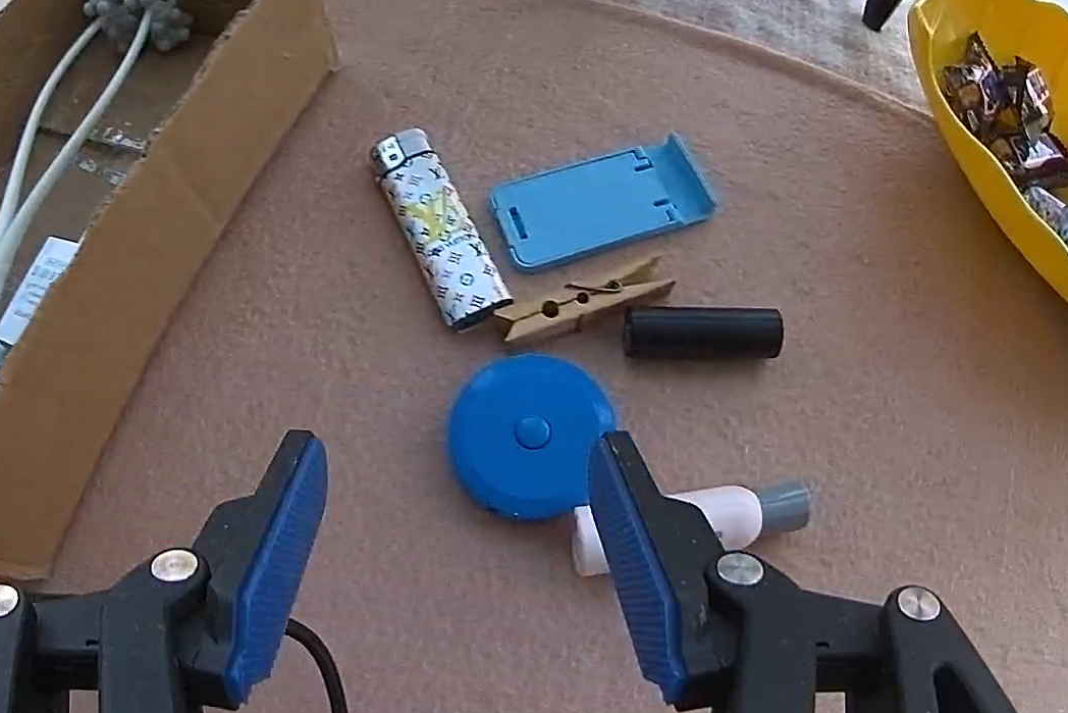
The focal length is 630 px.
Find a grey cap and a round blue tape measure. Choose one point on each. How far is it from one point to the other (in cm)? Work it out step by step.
Grey cap: at (784, 502), depth ≈ 15.7 cm
Round blue tape measure: at (529, 419), depth ≈ 17.9 cm
Gap in the image plane ≈ 7.8 cm
Depth gap = 17.9 − 15.7 = 2.2 cm
Straight-line distance = √(gap in the image plane² + depth gap²) = √(7.8² + 2.2²) = 8.1 cm
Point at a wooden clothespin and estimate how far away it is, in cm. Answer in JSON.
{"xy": [636, 286], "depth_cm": 19.8}
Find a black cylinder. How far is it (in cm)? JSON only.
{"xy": [653, 332], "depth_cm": 18.6}
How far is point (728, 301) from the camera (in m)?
0.203
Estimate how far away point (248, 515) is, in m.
0.088
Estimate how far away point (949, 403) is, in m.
0.176
